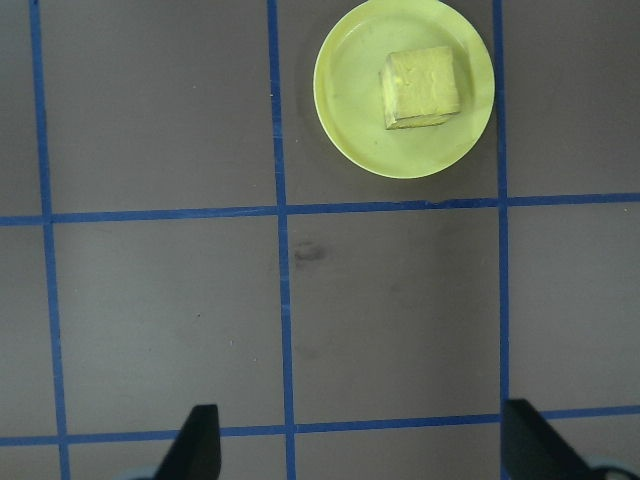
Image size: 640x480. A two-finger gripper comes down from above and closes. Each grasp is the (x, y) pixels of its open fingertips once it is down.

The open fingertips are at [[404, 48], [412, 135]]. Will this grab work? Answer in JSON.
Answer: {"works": true}

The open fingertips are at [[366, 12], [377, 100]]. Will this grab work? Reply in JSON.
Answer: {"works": false, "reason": "slips"}

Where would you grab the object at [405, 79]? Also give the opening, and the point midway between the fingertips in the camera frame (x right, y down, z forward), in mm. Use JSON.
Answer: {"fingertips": [[372, 95], [461, 87]], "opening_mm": 90, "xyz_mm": [92, -147, 460]}

